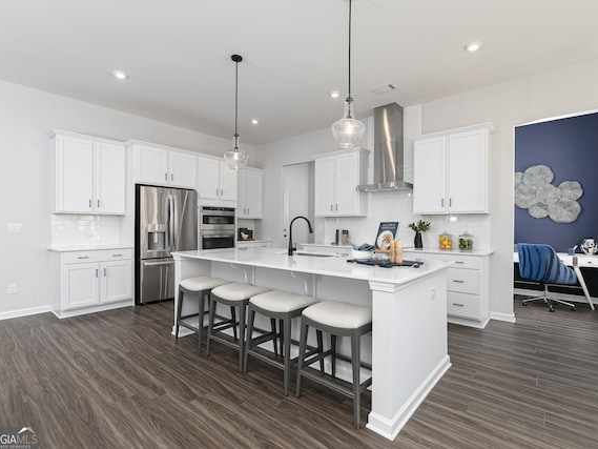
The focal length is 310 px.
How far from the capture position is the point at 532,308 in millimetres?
4448

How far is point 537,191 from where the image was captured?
17.0 ft

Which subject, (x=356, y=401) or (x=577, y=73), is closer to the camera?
(x=356, y=401)

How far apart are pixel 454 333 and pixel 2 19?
539 cm

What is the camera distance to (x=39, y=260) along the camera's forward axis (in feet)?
14.4

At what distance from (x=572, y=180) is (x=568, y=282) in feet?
5.76

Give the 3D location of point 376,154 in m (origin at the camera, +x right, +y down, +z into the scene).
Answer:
(1.26, -1.13, 4.94)

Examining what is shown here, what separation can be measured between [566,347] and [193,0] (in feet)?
15.3

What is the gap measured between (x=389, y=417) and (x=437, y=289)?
1.03 meters

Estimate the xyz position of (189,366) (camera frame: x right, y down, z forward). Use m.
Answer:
(-0.93, 1.22, 2.69)

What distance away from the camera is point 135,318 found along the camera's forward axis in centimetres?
412

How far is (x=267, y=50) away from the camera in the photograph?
3.29m

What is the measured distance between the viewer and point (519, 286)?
209 inches

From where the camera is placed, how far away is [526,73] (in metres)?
3.65

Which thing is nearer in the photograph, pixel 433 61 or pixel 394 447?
pixel 394 447

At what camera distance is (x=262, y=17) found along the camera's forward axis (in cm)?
276

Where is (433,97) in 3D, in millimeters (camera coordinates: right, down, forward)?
(1931, -1819, 4373)

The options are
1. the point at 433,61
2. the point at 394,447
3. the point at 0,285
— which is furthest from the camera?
the point at 0,285

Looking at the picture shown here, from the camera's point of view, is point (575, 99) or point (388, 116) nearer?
point (575, 99)

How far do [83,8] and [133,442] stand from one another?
3299 mm

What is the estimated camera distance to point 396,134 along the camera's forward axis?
15.4 ft

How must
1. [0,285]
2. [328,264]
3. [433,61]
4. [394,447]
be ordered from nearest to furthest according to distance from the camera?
[394,447] < [328,264] < [433,61] < [0,285]

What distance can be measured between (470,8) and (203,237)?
4.82 meters
